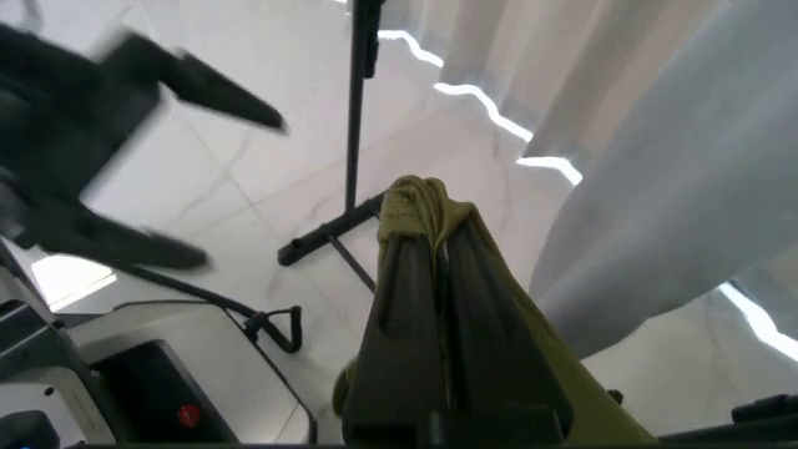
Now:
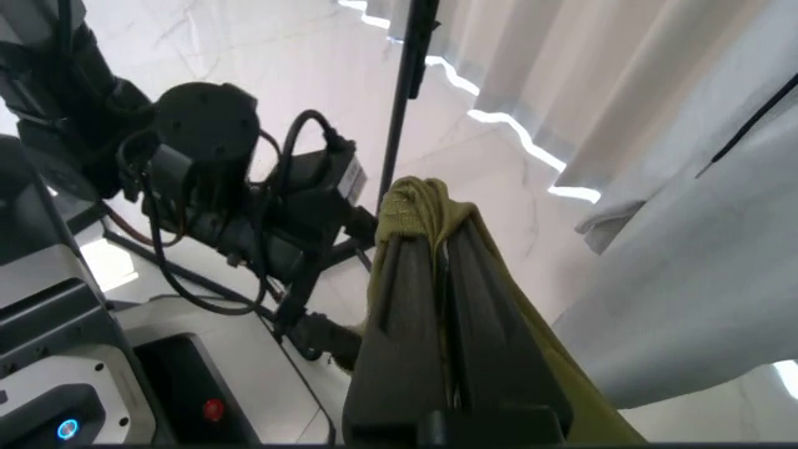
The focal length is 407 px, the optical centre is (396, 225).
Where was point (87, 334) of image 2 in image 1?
[35, 358]
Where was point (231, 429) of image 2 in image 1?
[210, 432]
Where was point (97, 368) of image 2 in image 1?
[47, 392]
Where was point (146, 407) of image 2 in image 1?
[105, 427]
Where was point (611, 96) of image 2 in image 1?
[575, 60]
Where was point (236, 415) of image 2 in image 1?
[213, 418]
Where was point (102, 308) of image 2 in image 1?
[50, 328]
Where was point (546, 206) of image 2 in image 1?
[517, 177]
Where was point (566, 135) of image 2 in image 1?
[531, 104]
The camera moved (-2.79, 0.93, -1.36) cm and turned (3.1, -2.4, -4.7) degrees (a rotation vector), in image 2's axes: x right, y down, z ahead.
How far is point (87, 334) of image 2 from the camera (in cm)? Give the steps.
Same point in image 1: (35, 358)
Lens distortion: small
With the camera's turn undone = (35, 358) rotated by (-3.1, 2.4, 4.7) degrees = (48, 348)
Parallax in x = 48 − 87 = -39 px
Pixels from centre = 48 − 396 = -348 px
Depth = (focal length × move right − pixels from centre × move ahead) ÷ parallax = (407 × (-2.79) − (-348) × (-1.36)) ÷ (-39) = (-1135.53 − 473.28) ÷ (-39) = -1608.81 ÷ (-39) = 41.3 cm
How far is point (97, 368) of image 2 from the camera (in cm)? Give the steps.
Same point in image 1: (47, 392)
Lens distortion: small
With the camera's turn undone = (47, 392) rotated by (-3.1, 2.4, 4.7) degrees = (55, 383)
Parallax in x = 55 − 97 = -42 px
Pixels from centre = 55 − 396 = -341 px
Depth = (focal length × move right − pixels from centre × move ahead) ÷ parallax = (407 × (-2.79) − (-341) × (-1.36)) ÷ (-42) = (-1135.53 − 463.76) ÷ (-42) = -1599.29 ÷ (-42) = 38.1 cm
